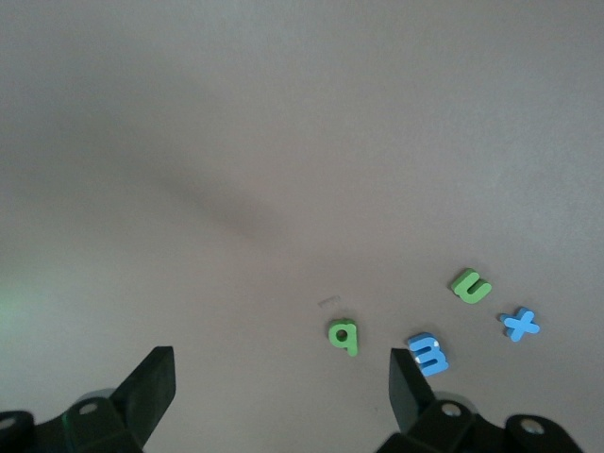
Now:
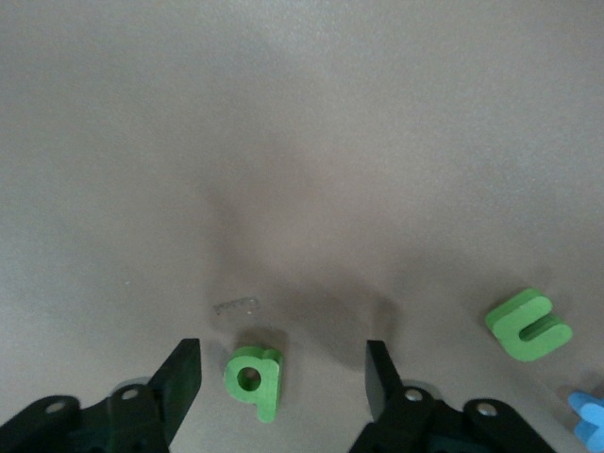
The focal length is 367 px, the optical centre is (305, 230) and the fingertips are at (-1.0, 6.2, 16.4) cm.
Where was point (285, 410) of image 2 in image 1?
[362, 349]
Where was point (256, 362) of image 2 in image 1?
[344, 326]
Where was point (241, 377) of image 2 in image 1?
[337, 335]
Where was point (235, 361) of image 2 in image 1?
[334, 328]
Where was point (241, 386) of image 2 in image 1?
[338, 339]
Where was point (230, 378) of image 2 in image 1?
[332, 336]
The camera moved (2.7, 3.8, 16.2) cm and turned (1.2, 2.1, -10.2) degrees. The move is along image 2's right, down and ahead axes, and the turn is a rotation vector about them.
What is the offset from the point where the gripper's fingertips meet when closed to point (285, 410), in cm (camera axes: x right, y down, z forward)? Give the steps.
Same point in image 1: (362, 349)
Lens distortion: small
With the camera's turn undone = (362, 349) rotated by (-1.2, -2.1, 10.2) degrees = (326, 364)
Disparity in y = 364 - 410 = -46 px
Pixels from centre = 364 - 230 = 134 px
Depth = (focal length × move down - pixels from centre × move ahead) / disparity = (367 × 3.8 - 134 × 16.2) / (-46) = (1394.6 - 2170.8) / (-46) = -776.2 / (-46) = 16.9 cm
Right of the camera = (x - centre x) × depth / focal length = (285 - 305) × 16.9 / 367 = -0.9 cm
Down from the camera = (y - centre y) × depth / focal length = (410 - 230) × 16.9 / 367 = 8.3 cm
Offset = (right, down, depth) - fingertips = (-0.9, 8.3, 16.9) - (-1.0, 6.2, 16.4) = (0.1, 2.1, 0.5) cm
Between the fingers? no
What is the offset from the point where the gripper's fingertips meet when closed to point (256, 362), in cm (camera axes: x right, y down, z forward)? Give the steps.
Same point in image 1: (344, 326)
Lens distortion: small
With the camera's turn undone = (344, 326) rotated by (-1.2, -2.1, 10.2) degrees = (312, 338)
Disparity in x = 312 - 256 = 56 px
Pixels from centre = 312 - 305 = 7 px
Depth = (focal length × move right - pixels from centre × move ahead) / disparity = (367 × 2.7 - 7 × 16.2) / 56 = (990.9 - 113.4) / 56 = 877.5 / 56 = 15.7 cm
Right of the camera = (x - centre x) × depth / focal length = (256 - 305) × 15.7 / 367 = -2.1 cm
Down from the camera = (y - centre y) × depth / focal length = (362 - 230) × 15.7 / 367 = 5.6 cm
Offset = (right, down, depth) - fingertips = (-2.1, 5.6, 15.7) - (-1.0, 6.2, 16.4) = (-1.1, -0.6, -0.7) cm
Between the fingers? yes
